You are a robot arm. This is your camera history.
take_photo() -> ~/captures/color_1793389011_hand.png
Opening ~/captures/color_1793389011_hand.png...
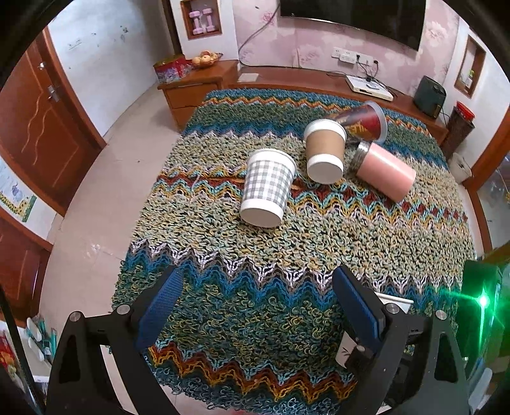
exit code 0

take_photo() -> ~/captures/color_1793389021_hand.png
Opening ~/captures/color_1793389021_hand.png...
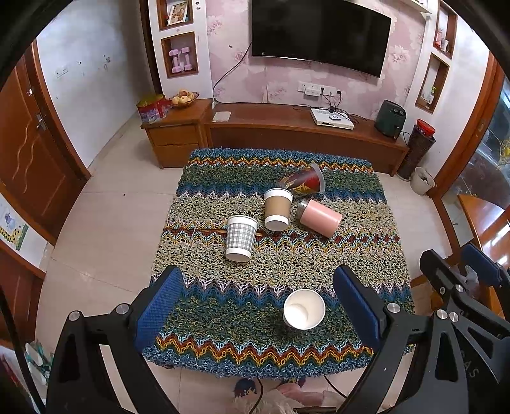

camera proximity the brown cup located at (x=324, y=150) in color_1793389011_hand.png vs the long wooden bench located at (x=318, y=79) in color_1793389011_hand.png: brown cup
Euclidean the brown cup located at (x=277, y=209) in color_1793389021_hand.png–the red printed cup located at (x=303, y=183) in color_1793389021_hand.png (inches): 4.3
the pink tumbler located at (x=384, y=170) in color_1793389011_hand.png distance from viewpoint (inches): 9.4
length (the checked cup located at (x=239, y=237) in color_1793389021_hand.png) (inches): 4.0
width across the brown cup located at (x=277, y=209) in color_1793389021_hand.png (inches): 2.4
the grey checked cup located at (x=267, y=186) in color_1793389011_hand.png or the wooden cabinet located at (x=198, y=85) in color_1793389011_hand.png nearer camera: grey checked cup
